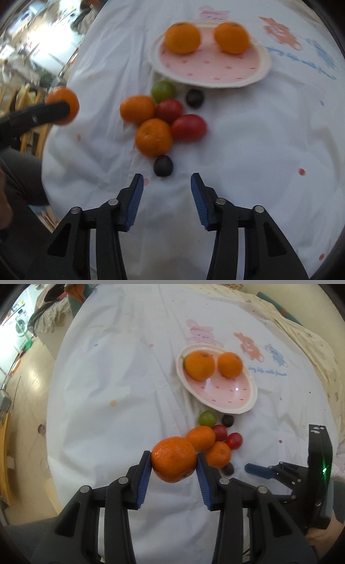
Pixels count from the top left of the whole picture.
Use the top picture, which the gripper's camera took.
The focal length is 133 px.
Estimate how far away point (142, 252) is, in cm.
11.0
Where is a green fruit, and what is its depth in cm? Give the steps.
Location: (163, 90)
Edges: (151, 95), (175, 86)
Apparent size = sqrt((175 - 151)**2 + (95 - 86)**2) = 26 px
Actual size ~ 3.2 cm
Distance from the camera = focal length * actual size / apparent size = 133 * 3.2 / 26 = 16.4 cm
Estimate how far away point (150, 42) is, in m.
0.206
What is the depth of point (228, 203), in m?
0.074
